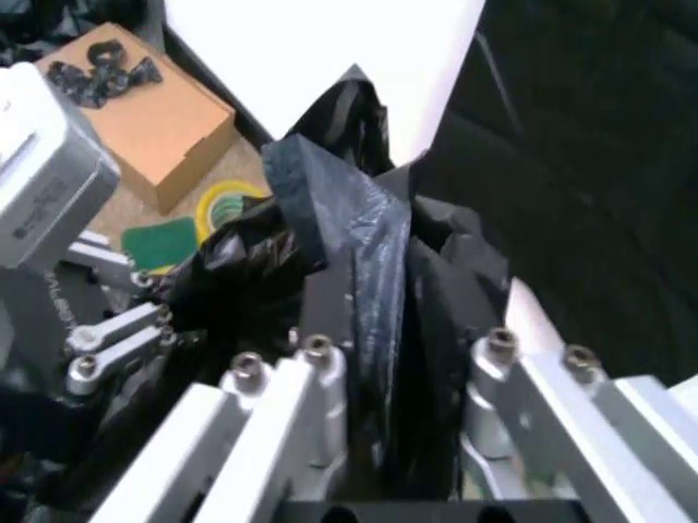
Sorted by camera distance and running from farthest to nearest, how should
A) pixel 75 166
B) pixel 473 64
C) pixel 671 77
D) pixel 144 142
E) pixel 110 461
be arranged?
1. pixel 144 142
2. pixel 473 64
3. pixel 671 77
4. pixel 110 461
5. pixel 75 166

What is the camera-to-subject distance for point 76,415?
0.411ft

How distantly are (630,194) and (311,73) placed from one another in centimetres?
41.5

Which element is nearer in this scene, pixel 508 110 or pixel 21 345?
pixel 21 345

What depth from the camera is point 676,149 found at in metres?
0.269

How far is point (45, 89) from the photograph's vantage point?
0.115 metres

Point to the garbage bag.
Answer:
(360, 251)

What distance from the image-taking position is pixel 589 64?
28.2cm

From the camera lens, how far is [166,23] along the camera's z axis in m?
0.747

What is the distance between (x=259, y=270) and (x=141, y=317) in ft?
0.196

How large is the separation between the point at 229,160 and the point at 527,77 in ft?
1.779

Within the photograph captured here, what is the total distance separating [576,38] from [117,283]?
1.156 ft

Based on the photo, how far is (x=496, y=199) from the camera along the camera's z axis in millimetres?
384

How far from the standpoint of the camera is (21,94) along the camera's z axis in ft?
0.372

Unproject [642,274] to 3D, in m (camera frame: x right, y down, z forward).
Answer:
(0.267, 0.007, 0.315)

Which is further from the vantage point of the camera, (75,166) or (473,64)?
(473,64)

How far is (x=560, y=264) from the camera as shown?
368mm

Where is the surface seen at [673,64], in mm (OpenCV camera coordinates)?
(236, -107, 253)
